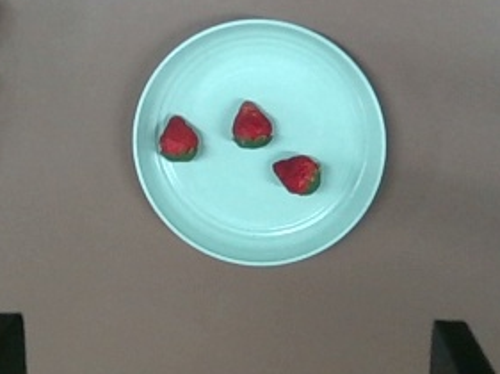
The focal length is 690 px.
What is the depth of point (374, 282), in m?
0.58
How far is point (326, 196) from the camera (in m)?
0.56
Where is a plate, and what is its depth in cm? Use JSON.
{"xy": [221, 202], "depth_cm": 57.1}
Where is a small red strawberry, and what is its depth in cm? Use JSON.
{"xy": [178, 139], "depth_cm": 54.5}
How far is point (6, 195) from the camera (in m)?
0.59
